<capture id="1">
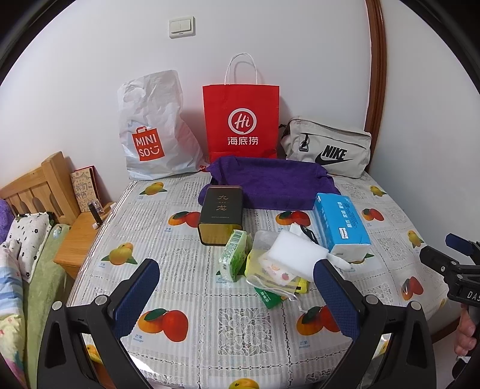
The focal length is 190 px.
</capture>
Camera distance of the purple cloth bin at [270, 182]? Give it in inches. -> about 20.7 inches
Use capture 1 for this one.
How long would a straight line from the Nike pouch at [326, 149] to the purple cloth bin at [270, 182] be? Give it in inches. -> about 9.4 inches
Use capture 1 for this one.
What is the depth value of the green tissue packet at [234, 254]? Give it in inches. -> about 10.7 inches
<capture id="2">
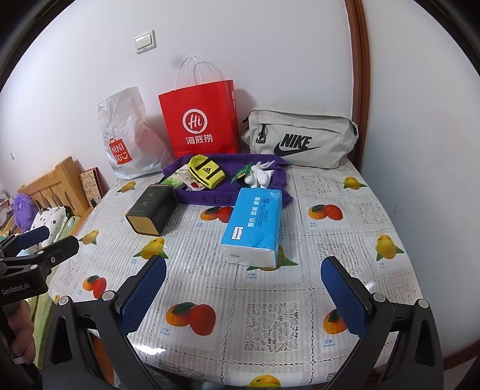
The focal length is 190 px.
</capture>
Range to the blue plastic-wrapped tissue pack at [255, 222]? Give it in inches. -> about 12.2 inches
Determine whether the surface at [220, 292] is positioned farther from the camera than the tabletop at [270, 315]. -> yes
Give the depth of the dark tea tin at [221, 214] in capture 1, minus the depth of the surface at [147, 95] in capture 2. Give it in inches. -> -9.6 inches
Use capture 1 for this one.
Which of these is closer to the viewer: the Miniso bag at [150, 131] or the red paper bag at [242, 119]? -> the Miniso bag
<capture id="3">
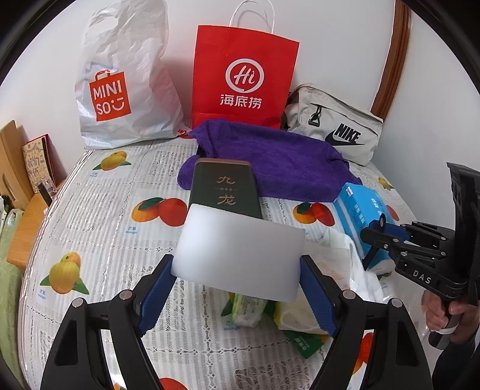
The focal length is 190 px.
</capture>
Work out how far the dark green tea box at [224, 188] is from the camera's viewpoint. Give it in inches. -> about 8.1 inches
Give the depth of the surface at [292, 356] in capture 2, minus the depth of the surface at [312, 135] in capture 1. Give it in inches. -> -14.4 inches
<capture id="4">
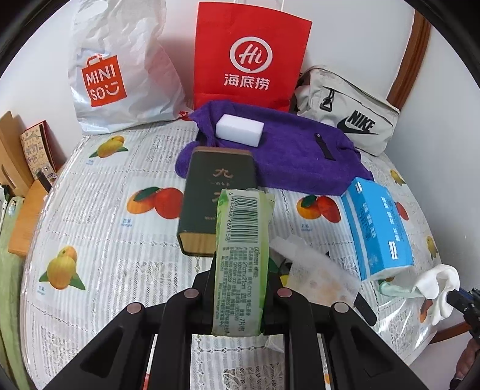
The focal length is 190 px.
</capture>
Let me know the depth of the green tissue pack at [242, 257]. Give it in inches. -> about 3.1 inches
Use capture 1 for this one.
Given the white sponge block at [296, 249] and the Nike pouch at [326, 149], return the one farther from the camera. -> the Nike pouch
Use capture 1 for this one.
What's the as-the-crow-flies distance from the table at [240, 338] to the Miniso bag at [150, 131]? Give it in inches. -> about 19.8 inches
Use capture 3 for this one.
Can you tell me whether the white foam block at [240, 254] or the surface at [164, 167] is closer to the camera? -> the white foam block at [240, 254]
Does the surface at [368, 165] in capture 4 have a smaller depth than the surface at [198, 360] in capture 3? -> no
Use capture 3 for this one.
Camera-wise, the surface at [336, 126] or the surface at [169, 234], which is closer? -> the surface at [169, 234]
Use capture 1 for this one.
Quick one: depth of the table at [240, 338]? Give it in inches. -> about 8.5 inches
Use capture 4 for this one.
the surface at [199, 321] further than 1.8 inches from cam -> yes
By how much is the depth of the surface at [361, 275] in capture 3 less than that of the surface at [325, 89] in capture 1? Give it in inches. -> 14.9 inches
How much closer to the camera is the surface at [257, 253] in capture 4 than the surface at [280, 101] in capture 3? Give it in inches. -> 12.0 inches
